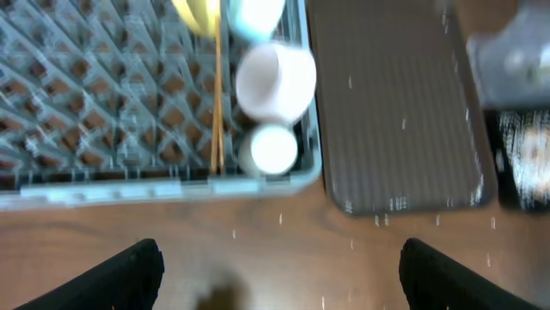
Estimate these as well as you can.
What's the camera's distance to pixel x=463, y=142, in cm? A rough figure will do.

Its depth is about 48 cm.

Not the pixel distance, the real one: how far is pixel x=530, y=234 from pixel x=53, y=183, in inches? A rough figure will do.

It's about 29 in.

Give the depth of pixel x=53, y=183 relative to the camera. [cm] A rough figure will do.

That's 37 cm.

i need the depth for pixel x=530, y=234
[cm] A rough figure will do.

47 cm from the camera.

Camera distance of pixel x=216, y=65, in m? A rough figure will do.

0.40 m or so.

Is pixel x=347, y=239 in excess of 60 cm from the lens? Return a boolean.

false

